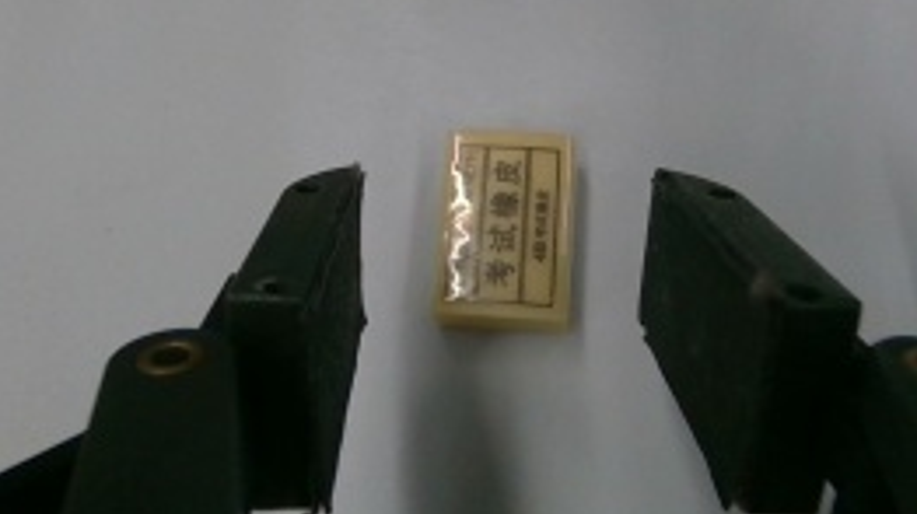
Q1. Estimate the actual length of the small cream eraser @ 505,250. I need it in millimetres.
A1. My estimate is 33 mm.

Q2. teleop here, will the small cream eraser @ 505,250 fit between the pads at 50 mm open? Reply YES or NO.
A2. YES

